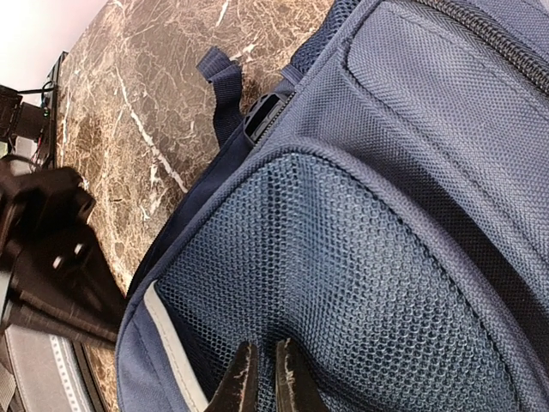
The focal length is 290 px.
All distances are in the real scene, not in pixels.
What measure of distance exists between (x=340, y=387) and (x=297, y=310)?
29 millimetres

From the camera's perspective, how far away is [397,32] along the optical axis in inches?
3.52

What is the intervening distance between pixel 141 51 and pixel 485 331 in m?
0.386

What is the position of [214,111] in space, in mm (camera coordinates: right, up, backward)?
(-41, 74, -220)

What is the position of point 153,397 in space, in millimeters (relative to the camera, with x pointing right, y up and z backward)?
(-50, -83, -103)

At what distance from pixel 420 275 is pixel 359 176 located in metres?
0.034

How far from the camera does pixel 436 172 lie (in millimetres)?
83

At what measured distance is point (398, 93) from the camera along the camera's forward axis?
0.089 m

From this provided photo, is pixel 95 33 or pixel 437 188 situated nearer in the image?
pixel 437 188

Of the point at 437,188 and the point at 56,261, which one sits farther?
the point at 56,261

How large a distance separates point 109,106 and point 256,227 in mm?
313

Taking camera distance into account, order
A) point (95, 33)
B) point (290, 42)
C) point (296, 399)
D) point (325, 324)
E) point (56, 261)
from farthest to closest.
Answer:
point (95, 33) > point (290, 42) > point (56, 261) > point (325, 324) > point (296, 399)

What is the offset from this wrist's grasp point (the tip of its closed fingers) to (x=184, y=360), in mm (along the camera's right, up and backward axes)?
(-31, -5, -2)

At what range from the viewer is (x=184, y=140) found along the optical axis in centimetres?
23.1

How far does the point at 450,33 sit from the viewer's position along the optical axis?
0.259 ft

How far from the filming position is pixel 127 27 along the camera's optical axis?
335 mm

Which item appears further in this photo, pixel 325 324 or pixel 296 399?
pixel 325 324

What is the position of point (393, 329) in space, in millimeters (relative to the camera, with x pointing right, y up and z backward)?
(36, -35, -74)

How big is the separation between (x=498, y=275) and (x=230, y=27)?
261 millimetres

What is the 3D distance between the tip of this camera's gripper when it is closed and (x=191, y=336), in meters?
0.030

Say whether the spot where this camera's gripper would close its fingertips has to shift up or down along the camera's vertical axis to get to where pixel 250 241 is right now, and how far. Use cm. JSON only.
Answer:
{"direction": "up", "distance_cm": 4.0}

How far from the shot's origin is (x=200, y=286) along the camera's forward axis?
10.4 centimetres

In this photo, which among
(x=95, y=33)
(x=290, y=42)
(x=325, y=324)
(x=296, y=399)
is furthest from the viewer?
(x=95, y=33)

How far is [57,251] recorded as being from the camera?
0.423 ft

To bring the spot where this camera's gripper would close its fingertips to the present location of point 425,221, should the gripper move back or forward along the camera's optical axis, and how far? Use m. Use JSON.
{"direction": "back", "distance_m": 0.018}

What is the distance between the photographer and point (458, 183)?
0.078 meters

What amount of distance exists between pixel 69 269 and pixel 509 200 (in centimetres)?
19.2
